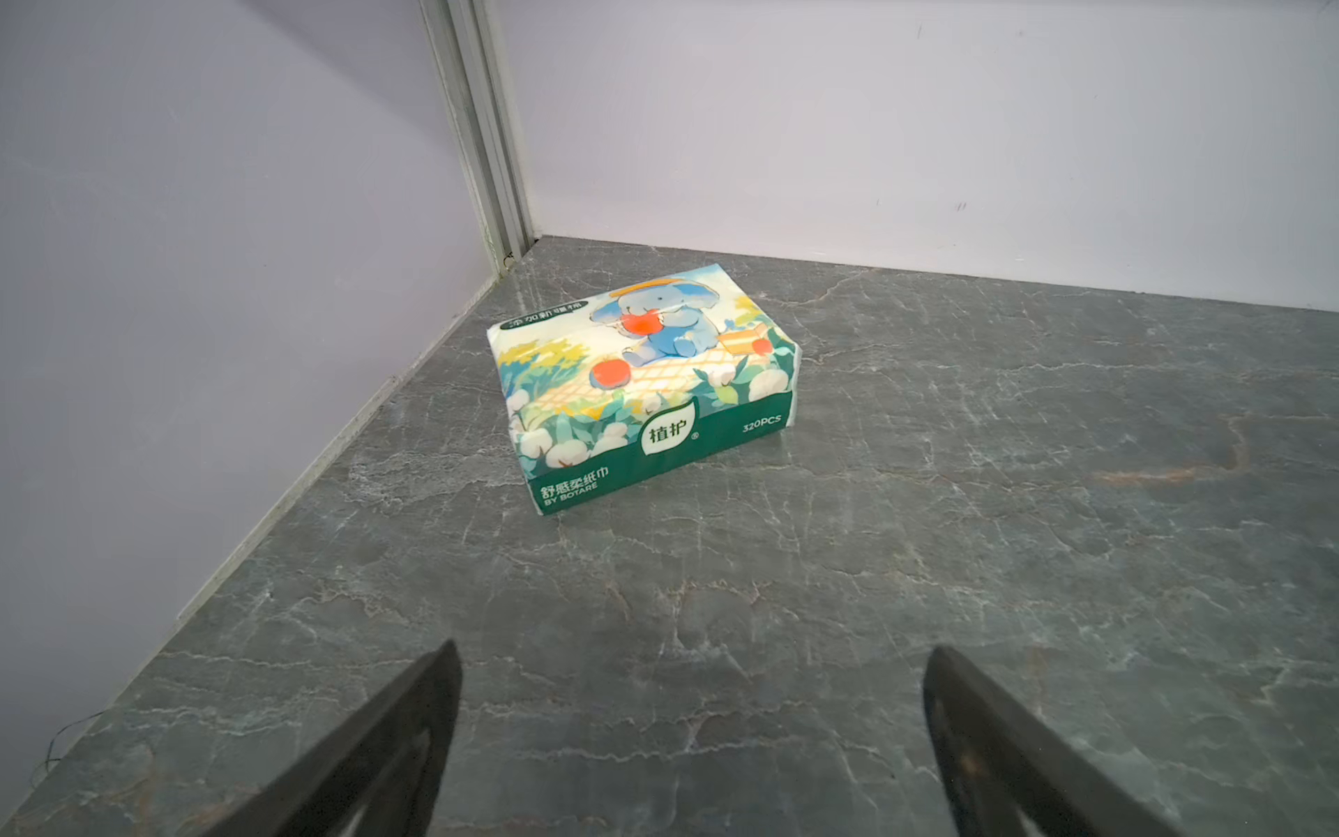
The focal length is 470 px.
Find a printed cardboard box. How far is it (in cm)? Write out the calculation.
Position in the image: (648, 373)
Edge pixels: (510, 423), (779, 328)
Size in pixels = √((779 - 510)² + (423 - 328)²) = 285 px
Physical size ≈ 13.6 cm
Depth = focal length · physical size / size in pixels = 470 · 13.6 / 285 = 22.4 cm
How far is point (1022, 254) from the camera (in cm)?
39.2
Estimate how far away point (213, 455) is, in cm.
23.9
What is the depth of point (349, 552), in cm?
22.2
